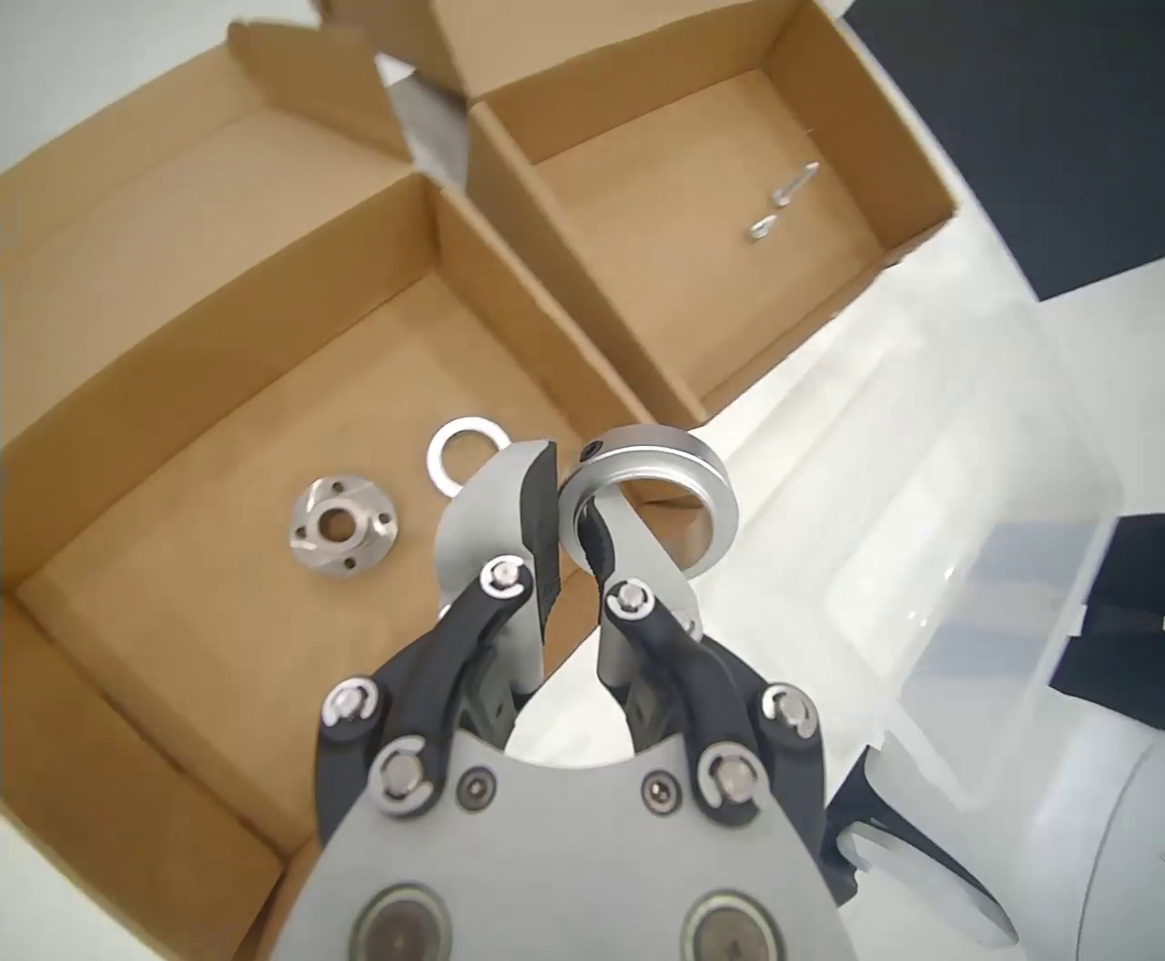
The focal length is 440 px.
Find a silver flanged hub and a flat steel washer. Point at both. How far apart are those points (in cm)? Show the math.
Silver flanged hub: pixel (313, 522), depth ≈ 21.9 cm
Flat steel washer: pixel (435, 456), depth ≈ 24.8 cm
Offset across the image ≈ 6.5 cm
Depth offset = 24.8 - 21.9 = 2.9 cm
Total distance = √(offset across the image² + depth offset²) = √(6.5² + 2.9²) = 7.1 cm
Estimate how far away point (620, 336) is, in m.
0.242
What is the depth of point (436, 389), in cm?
26.3
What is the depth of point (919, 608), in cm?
35.8
